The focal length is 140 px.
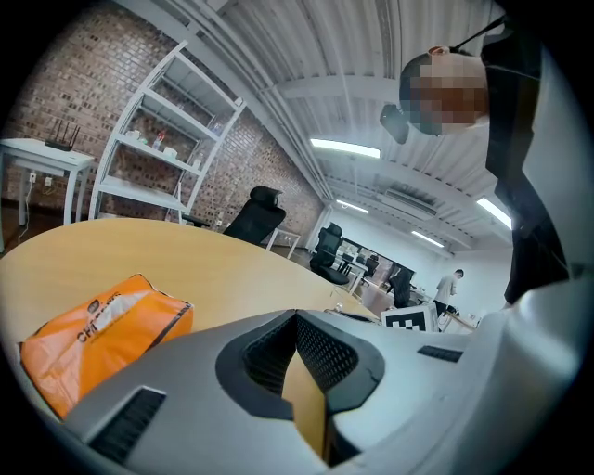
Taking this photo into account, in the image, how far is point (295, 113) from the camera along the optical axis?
2199mm

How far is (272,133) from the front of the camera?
2291 mm

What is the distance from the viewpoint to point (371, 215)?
15.573ft

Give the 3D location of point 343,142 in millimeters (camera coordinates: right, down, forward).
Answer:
(691, -1355, 1738)

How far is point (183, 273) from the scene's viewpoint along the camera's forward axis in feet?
0.85

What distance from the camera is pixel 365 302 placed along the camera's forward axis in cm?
279.7

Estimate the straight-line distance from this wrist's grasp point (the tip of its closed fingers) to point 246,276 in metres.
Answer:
0.33

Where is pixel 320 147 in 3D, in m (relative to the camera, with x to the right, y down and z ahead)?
(0.569, -2.020, 2.861)

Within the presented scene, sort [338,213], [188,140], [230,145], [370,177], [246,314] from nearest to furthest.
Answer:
[246,314]
[188,140]
[230,145]
[370,177]
[338,213]

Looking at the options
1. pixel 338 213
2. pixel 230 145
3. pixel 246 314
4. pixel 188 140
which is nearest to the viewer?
pixel 246 314

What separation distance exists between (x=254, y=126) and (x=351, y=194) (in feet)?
11.55

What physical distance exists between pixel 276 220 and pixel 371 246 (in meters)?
4.78

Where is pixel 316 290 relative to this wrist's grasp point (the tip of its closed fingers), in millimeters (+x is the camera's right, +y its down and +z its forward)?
(71, 156, 411)

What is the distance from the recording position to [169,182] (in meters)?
1.36

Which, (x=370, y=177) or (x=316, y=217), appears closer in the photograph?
(x=370, y=177)

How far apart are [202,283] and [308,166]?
3.88 meters

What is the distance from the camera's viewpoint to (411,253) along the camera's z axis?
13.693 feet

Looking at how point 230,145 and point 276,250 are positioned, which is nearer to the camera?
point 230,145

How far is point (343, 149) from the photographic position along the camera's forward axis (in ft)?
6.16

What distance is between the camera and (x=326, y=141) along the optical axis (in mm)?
1889

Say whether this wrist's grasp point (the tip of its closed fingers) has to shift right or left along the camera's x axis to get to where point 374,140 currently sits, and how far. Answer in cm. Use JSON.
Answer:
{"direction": "right", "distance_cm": 138.5}

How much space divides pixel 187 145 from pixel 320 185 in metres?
3.84

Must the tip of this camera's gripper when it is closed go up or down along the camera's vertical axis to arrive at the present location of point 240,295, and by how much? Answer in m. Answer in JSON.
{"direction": "down", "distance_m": 0.083}

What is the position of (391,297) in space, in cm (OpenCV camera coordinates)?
(343.3, 218.1, 426.2)

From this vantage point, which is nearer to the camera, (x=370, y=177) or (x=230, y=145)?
(x=230, y=145)

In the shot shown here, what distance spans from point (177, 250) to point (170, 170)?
179.6 centimetres

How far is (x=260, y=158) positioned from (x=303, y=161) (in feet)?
4.88
